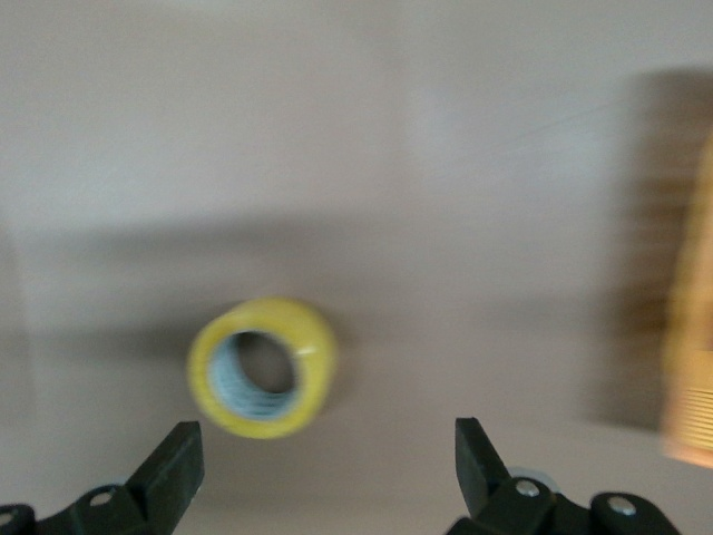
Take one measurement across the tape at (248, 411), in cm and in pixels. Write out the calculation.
Actual span: about 10.9 cm
Opposite edges: (191, 352), (329, 380)
Apparent span = sqrt((329 - 191)^2 + (380 - 352)^2) = 141 px
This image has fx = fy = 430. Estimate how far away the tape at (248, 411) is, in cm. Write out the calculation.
Depth = focal length * actual span / apparent span = 430 * 10.9 / 141 = 33.2 cm
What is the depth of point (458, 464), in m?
0.149
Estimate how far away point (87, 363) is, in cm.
41.4
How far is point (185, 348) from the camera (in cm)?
39.9
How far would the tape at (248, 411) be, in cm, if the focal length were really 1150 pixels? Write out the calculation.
Depth = focal length * actual span / apparent span = 1150 * 10.9 / 141 = 88.9 cm
